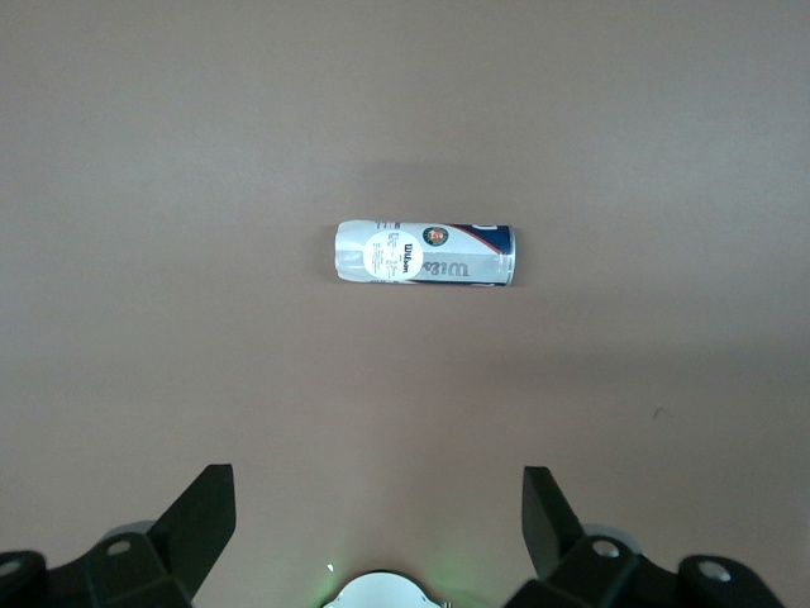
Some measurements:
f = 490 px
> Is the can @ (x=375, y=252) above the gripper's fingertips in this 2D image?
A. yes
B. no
A
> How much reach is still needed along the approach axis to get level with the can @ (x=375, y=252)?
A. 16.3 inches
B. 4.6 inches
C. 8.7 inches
A
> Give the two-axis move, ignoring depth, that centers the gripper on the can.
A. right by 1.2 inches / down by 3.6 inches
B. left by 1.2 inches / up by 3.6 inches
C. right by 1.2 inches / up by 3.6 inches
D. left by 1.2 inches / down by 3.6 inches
B
